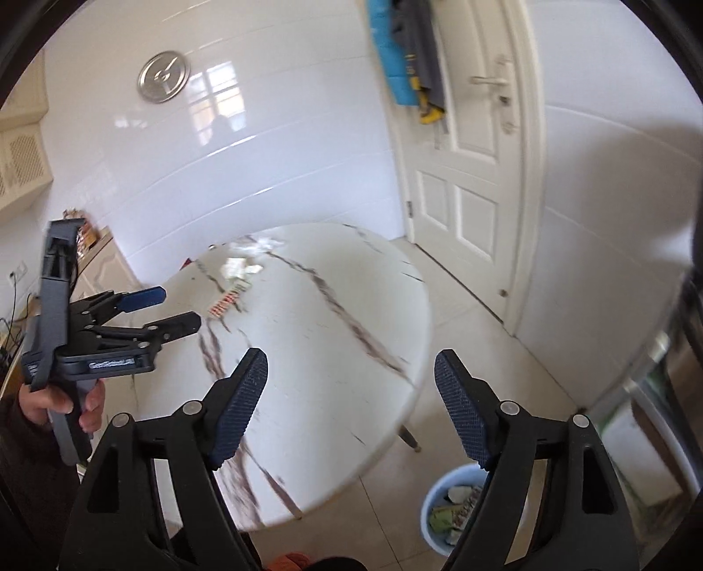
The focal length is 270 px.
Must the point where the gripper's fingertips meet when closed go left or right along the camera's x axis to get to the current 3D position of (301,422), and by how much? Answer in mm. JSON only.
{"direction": "left", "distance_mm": 45}

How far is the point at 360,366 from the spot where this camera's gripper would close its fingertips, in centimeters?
13.5

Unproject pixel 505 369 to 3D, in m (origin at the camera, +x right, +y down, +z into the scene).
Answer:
(0.600, 0.333, 0.887)

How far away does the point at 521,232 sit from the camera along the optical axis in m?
0.771

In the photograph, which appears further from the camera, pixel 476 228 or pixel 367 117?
pixel 367 117

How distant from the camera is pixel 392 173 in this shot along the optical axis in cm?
154.8

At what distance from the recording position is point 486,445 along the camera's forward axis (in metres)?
0.061

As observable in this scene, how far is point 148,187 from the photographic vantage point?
3.608 ft

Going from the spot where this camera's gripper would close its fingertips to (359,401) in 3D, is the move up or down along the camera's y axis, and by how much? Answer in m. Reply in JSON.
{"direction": "down", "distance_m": 0.069}

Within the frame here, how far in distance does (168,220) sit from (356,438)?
1.540 meters

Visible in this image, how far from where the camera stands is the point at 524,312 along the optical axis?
88.5cm

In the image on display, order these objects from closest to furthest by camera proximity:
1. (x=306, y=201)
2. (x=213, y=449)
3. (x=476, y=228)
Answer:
1. (x=213, y=449)
2. (x=476, y=228)
3. (x=306, y=201)

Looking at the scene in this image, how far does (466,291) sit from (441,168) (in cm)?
60.6

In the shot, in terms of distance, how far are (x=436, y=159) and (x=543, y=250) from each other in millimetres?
640

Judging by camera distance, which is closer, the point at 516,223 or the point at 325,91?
the point at 516,223

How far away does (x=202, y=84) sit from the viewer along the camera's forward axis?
36.62 inches

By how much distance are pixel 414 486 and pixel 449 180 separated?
46.31 inches

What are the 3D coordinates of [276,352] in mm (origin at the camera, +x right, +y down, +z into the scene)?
(-84, 79, 297)

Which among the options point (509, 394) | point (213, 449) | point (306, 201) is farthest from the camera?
point (306, 201)

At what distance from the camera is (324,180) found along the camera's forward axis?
1455mm

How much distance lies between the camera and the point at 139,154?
0.986 m

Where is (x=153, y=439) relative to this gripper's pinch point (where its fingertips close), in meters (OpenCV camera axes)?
(-0.060, 0.010, -0.075)

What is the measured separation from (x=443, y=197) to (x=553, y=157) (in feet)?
2.197

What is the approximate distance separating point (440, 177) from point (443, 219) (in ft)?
0.722

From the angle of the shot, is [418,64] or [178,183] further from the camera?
[178,183]

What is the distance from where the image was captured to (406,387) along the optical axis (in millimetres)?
226

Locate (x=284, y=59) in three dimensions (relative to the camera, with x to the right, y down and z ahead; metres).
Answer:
(-0.334, -1.140, 1.003)
